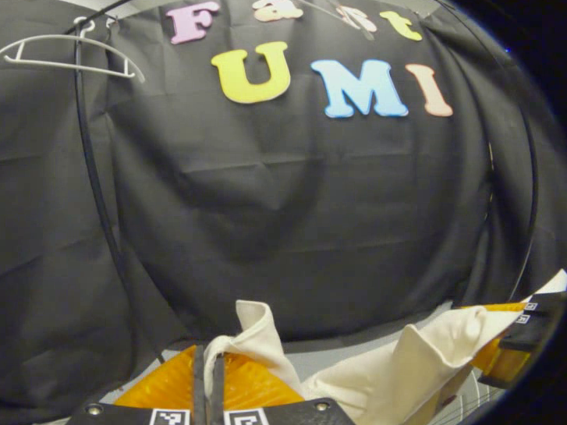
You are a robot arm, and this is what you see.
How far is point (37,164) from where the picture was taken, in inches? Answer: It's about 19.2 in away.
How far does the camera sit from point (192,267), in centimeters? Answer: Roughly 89.4 cm from the viewpoint.
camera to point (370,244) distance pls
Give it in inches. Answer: Looks like 35.5 in.
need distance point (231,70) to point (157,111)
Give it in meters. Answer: I get 0.332 m.
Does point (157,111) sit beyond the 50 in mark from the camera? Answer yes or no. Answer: no
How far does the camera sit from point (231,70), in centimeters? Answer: 77.6 cm.
